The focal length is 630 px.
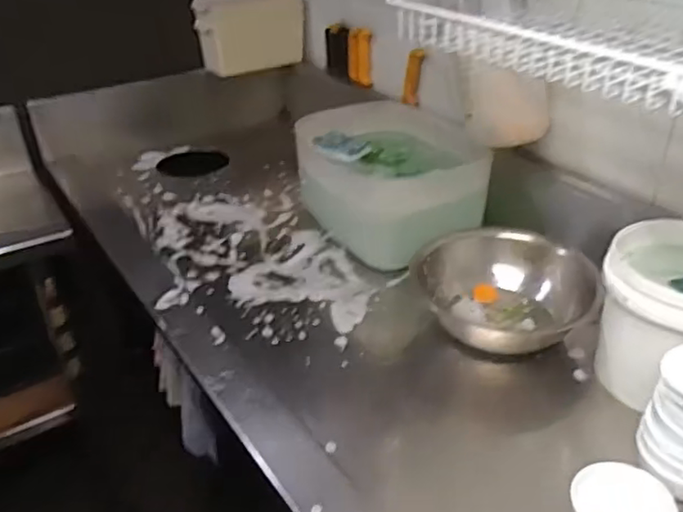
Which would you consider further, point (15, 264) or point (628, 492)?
point (15, 264)

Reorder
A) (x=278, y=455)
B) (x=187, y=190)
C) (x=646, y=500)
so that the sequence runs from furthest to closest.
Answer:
1. (x=187, y=190)
2. (x=278, y=455)
3. (x=646, y=500)

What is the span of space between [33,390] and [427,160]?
3.500ft

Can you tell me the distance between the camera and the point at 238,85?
5.833 feet

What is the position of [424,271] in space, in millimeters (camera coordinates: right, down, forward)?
(136, 26, 1016)

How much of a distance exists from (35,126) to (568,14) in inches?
47.98

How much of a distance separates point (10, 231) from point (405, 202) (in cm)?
97.5

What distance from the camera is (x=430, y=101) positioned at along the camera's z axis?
4.567 feet

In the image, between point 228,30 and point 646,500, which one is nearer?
point 646,500

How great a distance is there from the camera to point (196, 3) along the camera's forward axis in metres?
1.582

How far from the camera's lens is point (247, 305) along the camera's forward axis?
42.06 inches

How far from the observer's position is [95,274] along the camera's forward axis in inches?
64.83

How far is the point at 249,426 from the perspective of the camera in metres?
0.816

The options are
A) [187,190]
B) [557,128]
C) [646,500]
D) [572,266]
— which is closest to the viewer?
[646,500]

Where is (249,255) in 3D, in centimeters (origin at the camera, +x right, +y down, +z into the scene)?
(-17.6, -0.1, 120.6)

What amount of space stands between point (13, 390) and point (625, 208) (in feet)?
4.500

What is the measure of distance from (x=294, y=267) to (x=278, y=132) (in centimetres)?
65.5

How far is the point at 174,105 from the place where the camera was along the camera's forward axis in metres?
1.764

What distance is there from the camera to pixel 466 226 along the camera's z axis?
119.8cm

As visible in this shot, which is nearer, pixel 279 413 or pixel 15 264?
pixel 279 413

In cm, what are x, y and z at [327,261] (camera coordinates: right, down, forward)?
(-2.6, 1.0, 118.5)

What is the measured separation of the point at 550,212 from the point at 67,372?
1.101m

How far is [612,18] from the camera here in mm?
896
